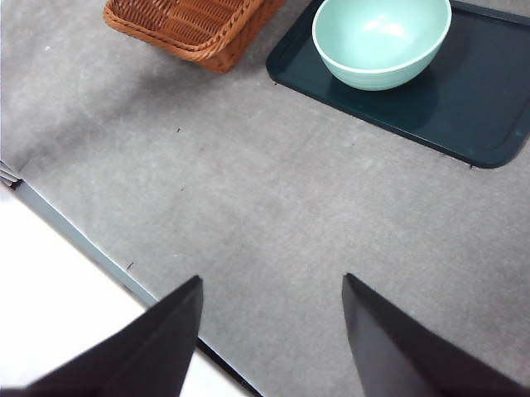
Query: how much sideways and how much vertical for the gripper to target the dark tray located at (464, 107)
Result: right by 17.5 centimeters, up by 2.5 centimeters
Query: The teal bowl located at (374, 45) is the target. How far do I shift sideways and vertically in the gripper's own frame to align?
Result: right by 10.7 centimeters, up by 7.9 centimeters
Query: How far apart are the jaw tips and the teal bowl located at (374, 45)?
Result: approx. 34.3 centimeters
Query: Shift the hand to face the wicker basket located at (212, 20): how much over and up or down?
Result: left by 7.5 centimeters, up by 11.0 centimeters
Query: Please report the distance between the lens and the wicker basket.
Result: approx. 47.5 centimeters
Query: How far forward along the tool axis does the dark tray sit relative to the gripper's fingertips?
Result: approx. 24.3 centimeters
